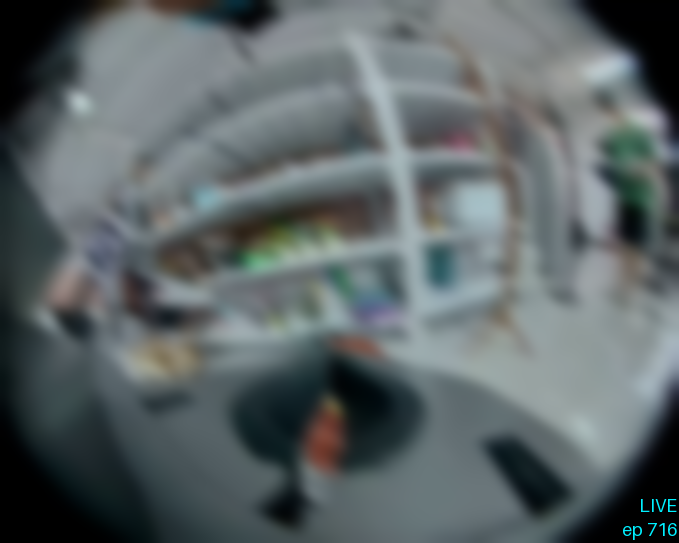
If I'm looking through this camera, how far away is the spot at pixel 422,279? 77.8 centimeters
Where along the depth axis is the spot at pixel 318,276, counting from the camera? 143.3 centimeters
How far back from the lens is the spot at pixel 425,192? 123.9 centimeters
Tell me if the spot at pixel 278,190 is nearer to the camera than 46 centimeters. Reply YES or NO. NO
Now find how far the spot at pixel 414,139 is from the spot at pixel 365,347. 165.7 centimeters
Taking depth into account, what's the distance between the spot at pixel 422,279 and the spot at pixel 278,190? 97.1 centimeters
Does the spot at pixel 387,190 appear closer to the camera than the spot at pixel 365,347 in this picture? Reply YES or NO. NO
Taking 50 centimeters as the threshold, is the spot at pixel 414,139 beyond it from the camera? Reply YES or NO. YES
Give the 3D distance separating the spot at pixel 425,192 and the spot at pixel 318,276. 123.0 centimeters
